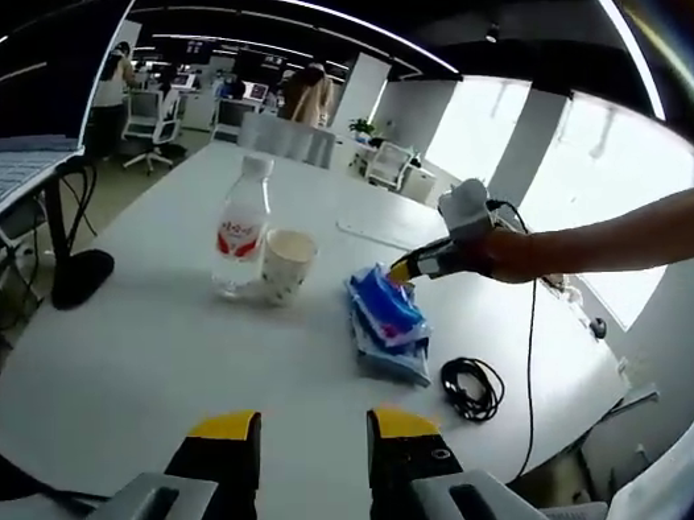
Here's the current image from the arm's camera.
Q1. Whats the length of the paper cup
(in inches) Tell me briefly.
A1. I'd guess 3.9 inches.

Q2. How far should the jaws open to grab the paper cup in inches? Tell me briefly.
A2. About 2.1 inches across.

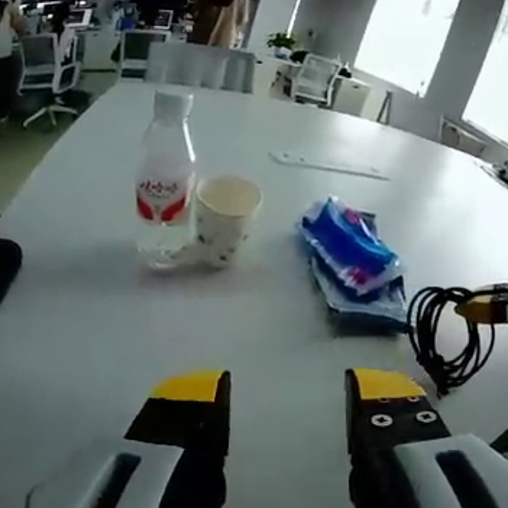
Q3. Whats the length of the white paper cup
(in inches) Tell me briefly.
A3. I'd guess 3.8 inches.

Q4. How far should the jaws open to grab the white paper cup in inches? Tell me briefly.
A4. About 2.2 inches across.

